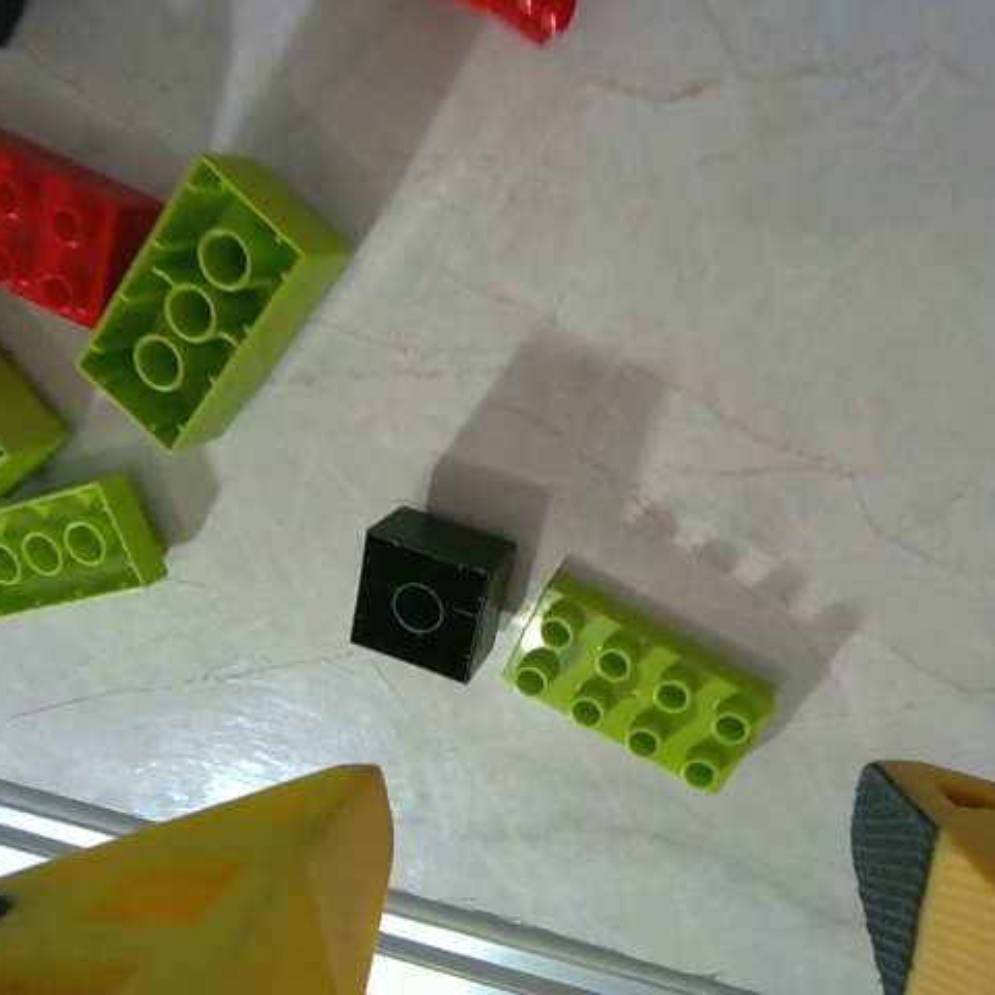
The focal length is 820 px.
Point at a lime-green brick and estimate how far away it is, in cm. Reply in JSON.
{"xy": [77, 544], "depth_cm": 22.3}
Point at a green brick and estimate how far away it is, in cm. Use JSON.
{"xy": [239, 260], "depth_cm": 18.6}
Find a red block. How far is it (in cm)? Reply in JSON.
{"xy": [50, 229], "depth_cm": 18.4}
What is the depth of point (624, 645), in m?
0.200
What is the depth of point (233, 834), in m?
0.073
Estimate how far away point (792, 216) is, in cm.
17.1
